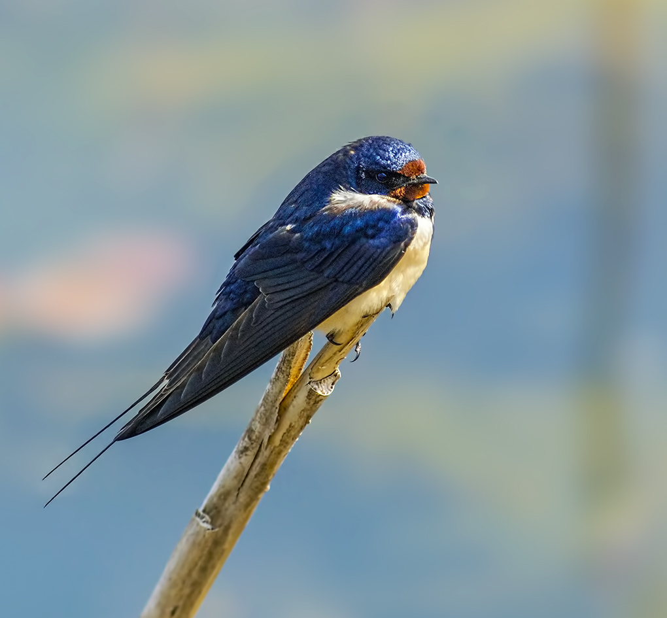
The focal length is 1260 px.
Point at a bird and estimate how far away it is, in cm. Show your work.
Pixel: (303, 274)
Endpoints: (46, 504), (423, 165)
Size in the image = √((423 − 46)² + (504 − 165)²) = 507 px
Real size ≈ 17.0 cm
Depth = focal length × real size ÷ size in the image = 1260 × 17.0 ÷ 507 = 42.2 cm
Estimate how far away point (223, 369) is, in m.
0.406
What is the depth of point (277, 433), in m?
0.409
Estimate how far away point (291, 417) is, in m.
0.408
